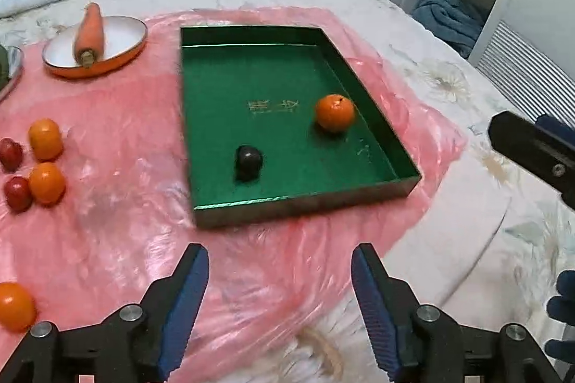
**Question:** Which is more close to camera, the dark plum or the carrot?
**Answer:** It looks like the dark plum is nearer.

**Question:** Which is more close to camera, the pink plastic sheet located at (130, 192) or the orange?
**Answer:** It looks like the pink plastic sheet is nearer.

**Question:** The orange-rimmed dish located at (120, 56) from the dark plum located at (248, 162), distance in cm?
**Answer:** They're about 25.8 centimeters apart.

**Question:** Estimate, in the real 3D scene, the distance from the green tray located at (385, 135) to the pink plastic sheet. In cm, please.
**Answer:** The distance is about 27.6 centimeters.

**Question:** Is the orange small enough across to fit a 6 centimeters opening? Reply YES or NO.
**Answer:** YES.

